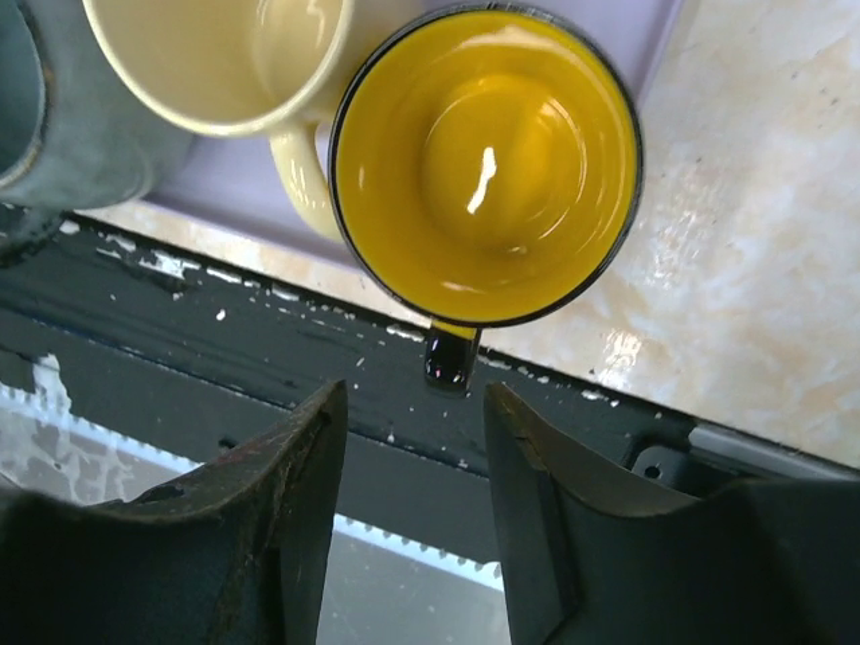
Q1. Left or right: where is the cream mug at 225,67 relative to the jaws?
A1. left

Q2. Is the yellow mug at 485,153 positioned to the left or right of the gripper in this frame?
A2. right

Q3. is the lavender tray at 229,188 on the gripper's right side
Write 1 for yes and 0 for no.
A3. 0

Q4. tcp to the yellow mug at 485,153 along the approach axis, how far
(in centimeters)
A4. 11.1 cm

